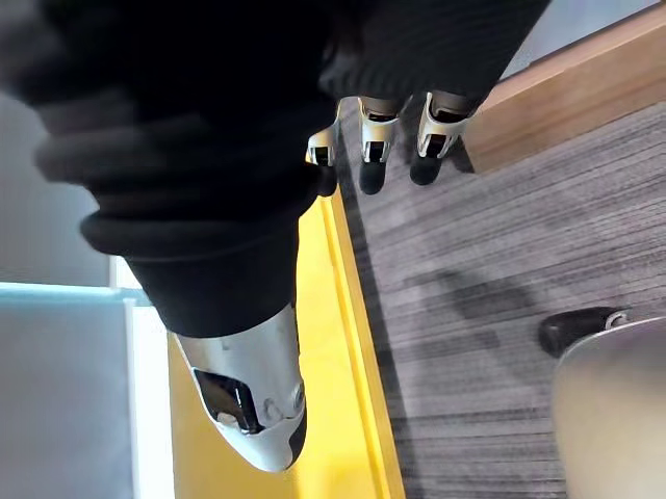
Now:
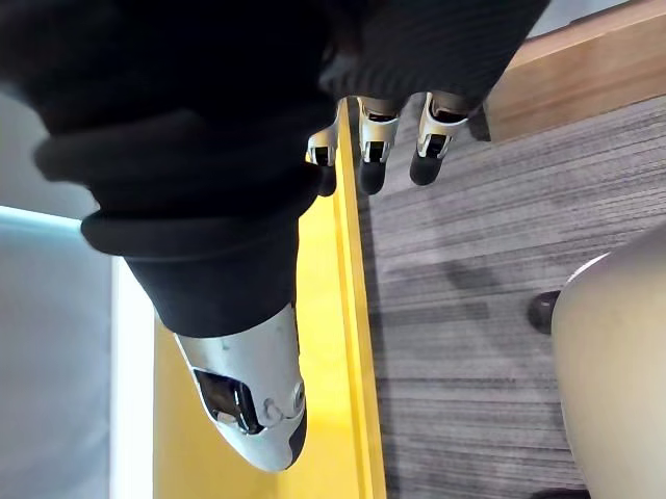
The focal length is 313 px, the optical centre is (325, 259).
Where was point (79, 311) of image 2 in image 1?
[95, 376]
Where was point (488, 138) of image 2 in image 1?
[472, 170]
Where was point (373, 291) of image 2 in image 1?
[380, 328]
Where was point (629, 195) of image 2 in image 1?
[619, 211]
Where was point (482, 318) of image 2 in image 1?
[493, 347]
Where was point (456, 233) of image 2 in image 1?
[454, 263]
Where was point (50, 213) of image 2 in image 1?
[63, 283]
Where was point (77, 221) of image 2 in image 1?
[89, 288]
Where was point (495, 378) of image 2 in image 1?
[516, 409]
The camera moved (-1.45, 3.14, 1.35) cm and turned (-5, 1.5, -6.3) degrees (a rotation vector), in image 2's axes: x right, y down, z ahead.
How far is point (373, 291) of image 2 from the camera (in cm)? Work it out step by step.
Same point in image 1: (380, 328)
Lens distortion: small
Corrected for the turn = (380, 328) rotated by (5, -1.5, 6.3) degrees = (365, 305)
Disparity in y = 305 - 291 = 14 px
Pixels from centre = 305 - 259 = 46 px
Depth = (focal length * move down - pixels from centre * move ahead) / disparity = (313 * 3.14 - 46 * 1.35) / 14 = (982.82 - 62.1) / 14 = 920.72 / 14 = 65.8 cm
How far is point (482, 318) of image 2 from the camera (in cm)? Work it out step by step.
Same point in image 1: (493, 347)
Lens distortion: small
Corrected for the turn = (493, 347) rotated by (5, -1.5, 6.3) degrees = (470, 334)
Disparity in y = 334 - 318 = 16 px
Pixels from centre = 334 - 259 = 75 px
Depth = (focal length * move down - pixels from centre * move ahead) / disparity = (313 * 3.14 - 75 * 1.35) / 16 = (982.82 - 101.25) / 16 = 881.57 / 16 = 55.1 cm
